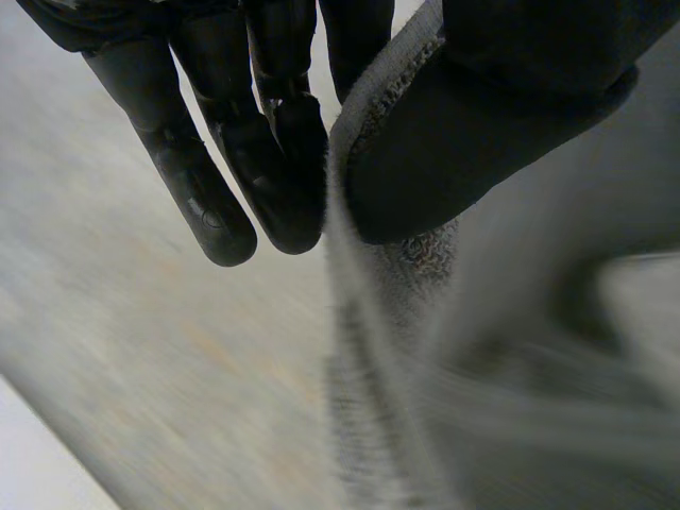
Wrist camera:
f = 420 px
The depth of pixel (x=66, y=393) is 599 millimeters.
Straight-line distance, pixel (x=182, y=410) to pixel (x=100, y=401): 126 millimeters.
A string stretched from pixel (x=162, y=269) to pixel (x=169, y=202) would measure 102 millimeters.
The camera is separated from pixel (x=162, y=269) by 614 millimeters.
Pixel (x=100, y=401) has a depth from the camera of 592 millimeters.
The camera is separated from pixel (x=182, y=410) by 573 millimeters.
